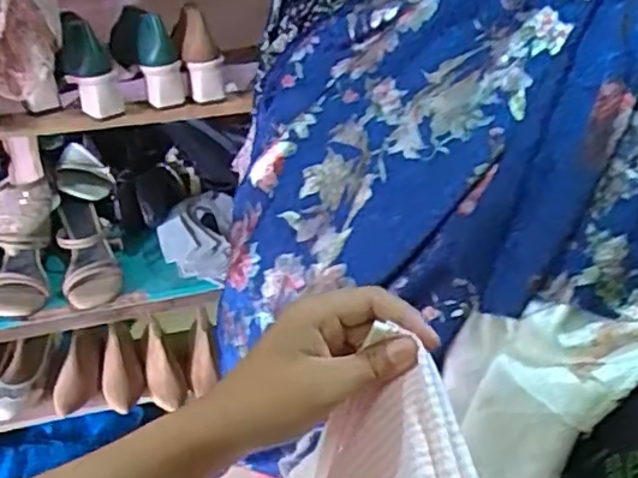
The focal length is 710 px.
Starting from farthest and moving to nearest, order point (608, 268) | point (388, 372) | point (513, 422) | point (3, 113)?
point (3, 113), point (513, 422), point (608, 268), point (388, 372)

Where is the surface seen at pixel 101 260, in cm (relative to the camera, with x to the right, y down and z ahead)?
(-34.4, 3.3, 110.5)

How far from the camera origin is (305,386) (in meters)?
0.347

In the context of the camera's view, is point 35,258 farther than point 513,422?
Yes

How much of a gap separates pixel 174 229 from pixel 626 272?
27.07 inches

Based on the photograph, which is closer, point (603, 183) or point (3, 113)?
point (603, 183)

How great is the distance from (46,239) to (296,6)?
0.512 m

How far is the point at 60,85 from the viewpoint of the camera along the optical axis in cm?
106.0

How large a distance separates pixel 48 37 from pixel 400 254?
57.2 centimetres

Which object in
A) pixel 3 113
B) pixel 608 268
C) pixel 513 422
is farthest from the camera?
pixel 3 113

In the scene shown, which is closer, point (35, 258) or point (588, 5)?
point (588, 5)

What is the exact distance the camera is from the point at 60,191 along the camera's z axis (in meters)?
1.129

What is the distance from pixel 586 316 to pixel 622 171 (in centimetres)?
13.9

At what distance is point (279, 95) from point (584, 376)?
19.47 inches

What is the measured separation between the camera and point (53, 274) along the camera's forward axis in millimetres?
1074

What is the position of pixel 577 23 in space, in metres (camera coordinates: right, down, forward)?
(0.261, -0.218, 0.728)

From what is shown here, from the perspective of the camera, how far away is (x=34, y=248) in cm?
106.2

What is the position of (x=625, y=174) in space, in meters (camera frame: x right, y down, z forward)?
(0.278, -0.058, 0.656)

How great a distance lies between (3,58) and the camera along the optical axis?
0.911 m

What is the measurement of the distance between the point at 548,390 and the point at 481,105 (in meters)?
0.282

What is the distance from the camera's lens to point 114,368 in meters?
1.465

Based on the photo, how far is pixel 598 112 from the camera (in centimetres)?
68.5

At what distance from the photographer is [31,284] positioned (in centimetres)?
104.9
